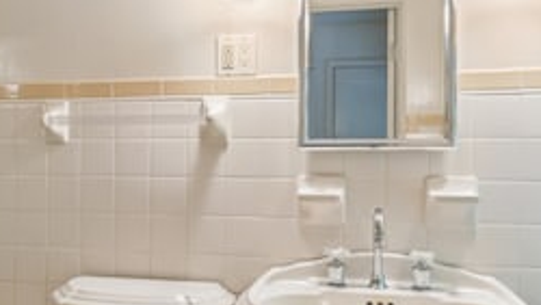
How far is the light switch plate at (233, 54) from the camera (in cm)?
163.4
